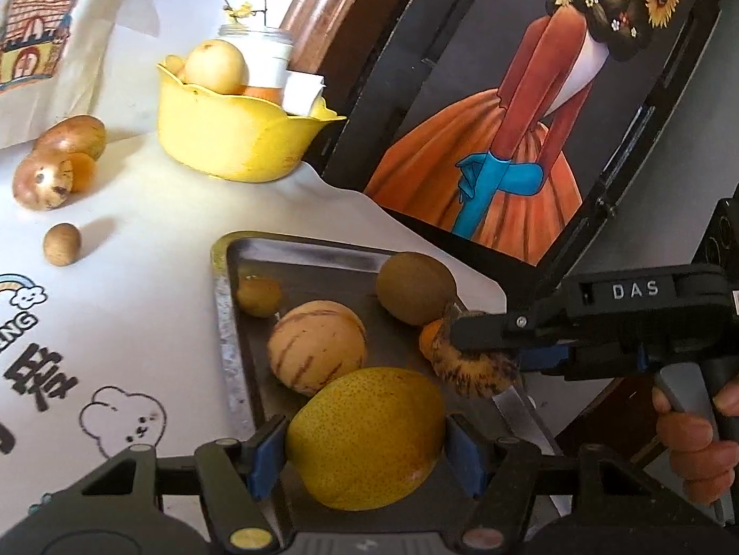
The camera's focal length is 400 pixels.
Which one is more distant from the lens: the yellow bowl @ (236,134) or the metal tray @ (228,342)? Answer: It would be the yellow bowl.
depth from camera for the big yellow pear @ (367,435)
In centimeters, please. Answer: The big yellow pear @ (367,435) sits about 12.5cm away.
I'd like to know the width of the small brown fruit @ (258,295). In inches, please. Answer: It measures about 1.1in.
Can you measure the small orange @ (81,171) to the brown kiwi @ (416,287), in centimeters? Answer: About 28.4cm, straight-line.
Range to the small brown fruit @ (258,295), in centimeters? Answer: That's 23.2cm.
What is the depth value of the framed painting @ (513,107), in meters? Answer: Estimated at 0.705m.
